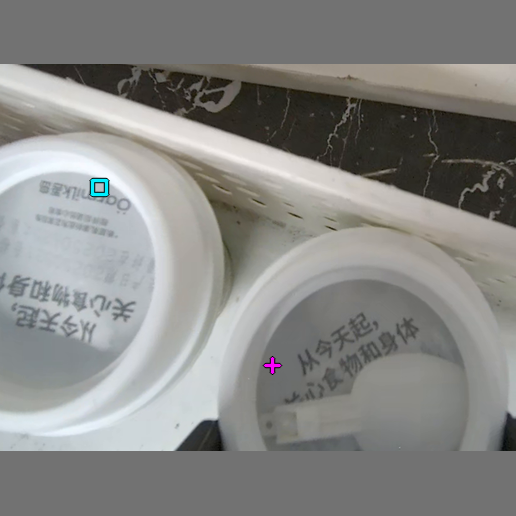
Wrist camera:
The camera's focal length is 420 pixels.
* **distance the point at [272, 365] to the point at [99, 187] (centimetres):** 6.4
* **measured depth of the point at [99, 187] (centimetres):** 12.3
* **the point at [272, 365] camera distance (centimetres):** 10.1
